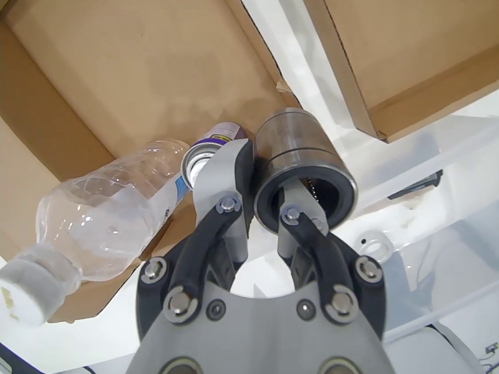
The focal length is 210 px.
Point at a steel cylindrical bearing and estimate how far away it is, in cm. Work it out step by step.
Location: (302, 159)
Opposite edges: (253, 172), (345, 166)
Apparent size = √((345 − 253)² + (172 − 166)²) = 92 px
Real size ≈ 5.2 cm
Distance = focal length × real size / apparent size = 210 × 5.2 / 92 = 11.9 cm
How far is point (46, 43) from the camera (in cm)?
19.7
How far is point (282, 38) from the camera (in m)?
0.210
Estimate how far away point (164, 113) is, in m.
0.228
